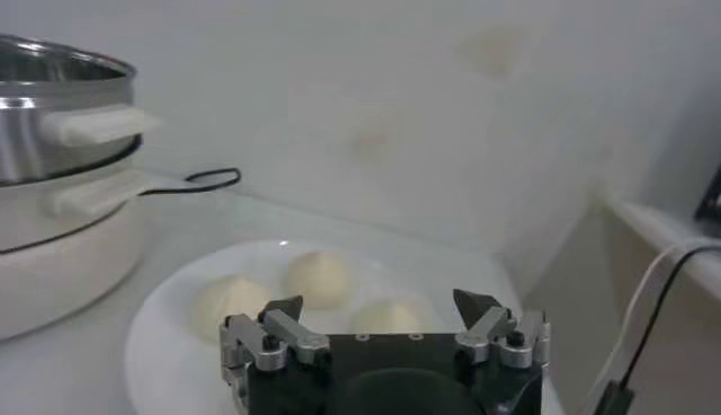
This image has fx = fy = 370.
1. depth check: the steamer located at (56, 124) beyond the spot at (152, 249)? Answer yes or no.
No.
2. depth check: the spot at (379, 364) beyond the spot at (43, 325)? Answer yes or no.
No.
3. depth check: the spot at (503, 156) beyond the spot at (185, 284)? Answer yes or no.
Yes.
